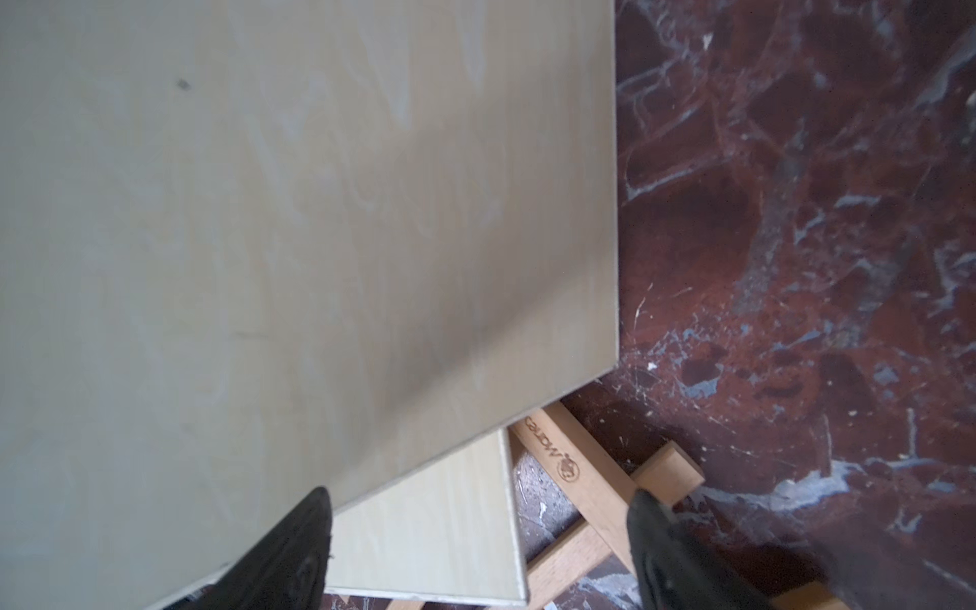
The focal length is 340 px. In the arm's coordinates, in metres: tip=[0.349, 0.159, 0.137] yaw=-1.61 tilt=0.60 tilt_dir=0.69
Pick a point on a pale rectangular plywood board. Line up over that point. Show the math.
Pale rectangular plywood board: pixel (310, 214)
Going straight down, the gripper lands at: (556, 399)
Error right in the image ≈ -0.050 m
Error up in the image ≈ 0.075 m
Image right, in the arm's axes = (cos(yaw), sin(yaw)) = (cos(-1.61), sin(-1.61)) = (-0.039, -0.999)
Image up, in the arm's axes = (-sin(yaw), cos(yaw)) = (0.999, -0.039)
Move = error right × image right + error up × image up = -0.050 × (-0.039, -0.999) + 0.075 × (0.999, -0.039) = (0.077, 0.047) m
Goal = tip + move = (0.349, 0.159) + (0.077, 0.047) = (0.426, 0.206) m
Distance to move = √(0.077² + 0.047²) = 0.090 m
Lined up to begin with (within 0.02 m)? 0.090 ≥ 0.02, so no
